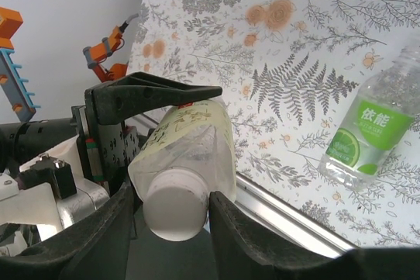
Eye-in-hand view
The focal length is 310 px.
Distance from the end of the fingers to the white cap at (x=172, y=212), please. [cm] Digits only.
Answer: 1.2
